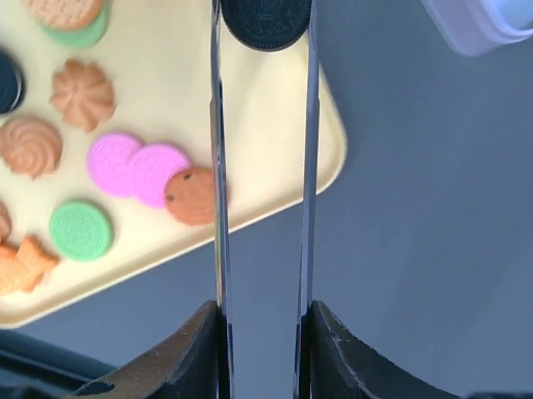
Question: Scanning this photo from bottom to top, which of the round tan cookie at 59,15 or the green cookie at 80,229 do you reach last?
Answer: The round tan cookie.

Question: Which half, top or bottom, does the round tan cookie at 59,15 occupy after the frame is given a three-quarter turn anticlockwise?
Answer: Top.

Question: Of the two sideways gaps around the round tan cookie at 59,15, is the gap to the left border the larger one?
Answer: No.

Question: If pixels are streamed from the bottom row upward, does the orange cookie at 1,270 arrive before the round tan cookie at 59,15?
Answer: Yes.

